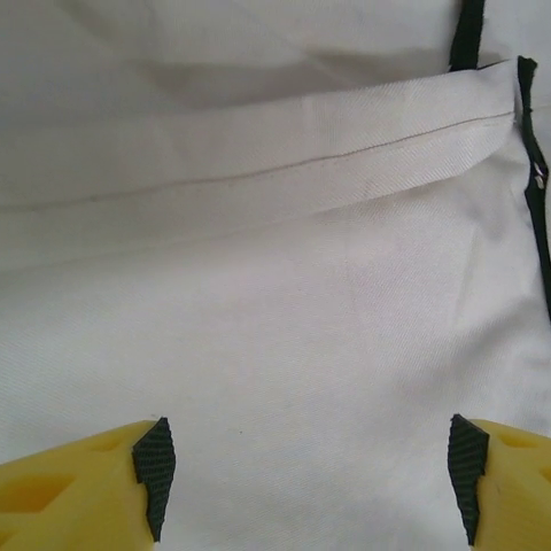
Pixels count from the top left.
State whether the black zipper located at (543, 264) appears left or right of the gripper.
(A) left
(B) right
(B) right
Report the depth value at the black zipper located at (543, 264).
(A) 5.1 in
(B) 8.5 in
(B) 8.5 in
